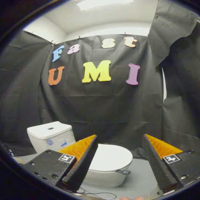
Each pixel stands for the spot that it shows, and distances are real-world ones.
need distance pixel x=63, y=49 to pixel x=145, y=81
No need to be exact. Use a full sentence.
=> The real-world distance between pixel x=63, y=49 and pixel x=145, y=81 is approximately 1567 mm.
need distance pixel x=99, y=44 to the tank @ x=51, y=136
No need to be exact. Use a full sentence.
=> The real-world distance between pixel x=99, y=44 and the tank @ x=51, y=136 is approximately 1414 mm.
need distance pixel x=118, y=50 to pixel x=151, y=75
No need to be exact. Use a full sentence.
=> The real-world distance between pixel x=118, y=50 and pixel x=151, y=75 is approximately 597 mm.
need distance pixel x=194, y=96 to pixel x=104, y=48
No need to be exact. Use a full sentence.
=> The real-world distance between pixel x=194, y=96 and pixel x=104, y=48 is approximately 1263 mm.
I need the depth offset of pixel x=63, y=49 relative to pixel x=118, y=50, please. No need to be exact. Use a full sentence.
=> In this image, pixel x=63, y=49 is behind pixel x=118, y=50 by roughly 282 mm.
